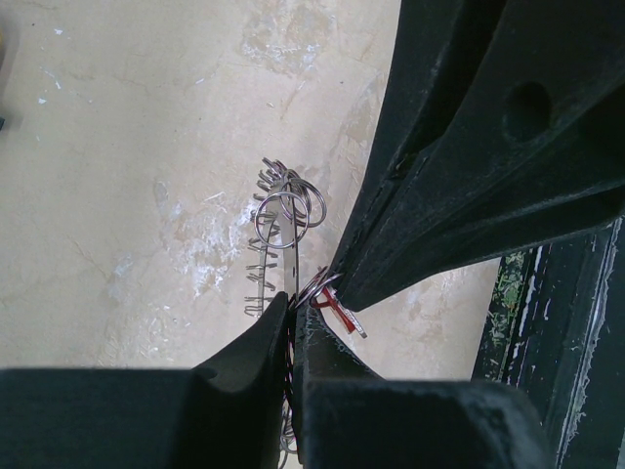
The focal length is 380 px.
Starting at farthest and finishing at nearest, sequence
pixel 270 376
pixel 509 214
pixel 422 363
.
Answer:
pixel 422 363 → pixel 509 214 → pixel 270 376

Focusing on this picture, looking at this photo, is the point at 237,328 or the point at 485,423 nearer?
the point at 485,423

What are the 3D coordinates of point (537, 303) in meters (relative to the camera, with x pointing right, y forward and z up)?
(0.206, 0.352, -0.061)

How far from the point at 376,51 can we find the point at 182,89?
193mm

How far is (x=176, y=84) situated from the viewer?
369mm

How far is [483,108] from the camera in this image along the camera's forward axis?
0.064 m

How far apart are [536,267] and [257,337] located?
341 millimetres

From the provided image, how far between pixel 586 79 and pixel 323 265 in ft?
1.032

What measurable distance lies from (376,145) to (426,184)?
1.8cm

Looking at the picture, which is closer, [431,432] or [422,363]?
[431,432]

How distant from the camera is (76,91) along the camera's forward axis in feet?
1.214

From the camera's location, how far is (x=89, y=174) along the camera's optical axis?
36.6 centimetres

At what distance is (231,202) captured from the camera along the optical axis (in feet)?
1.189

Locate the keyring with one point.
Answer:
(282, 229)

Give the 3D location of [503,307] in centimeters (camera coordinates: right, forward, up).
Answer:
(17.7, 35.8, -6.6)

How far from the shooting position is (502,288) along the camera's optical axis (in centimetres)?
35.9

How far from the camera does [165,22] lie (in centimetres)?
37.2

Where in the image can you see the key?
(342,316)

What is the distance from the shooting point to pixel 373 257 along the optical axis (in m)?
0.100
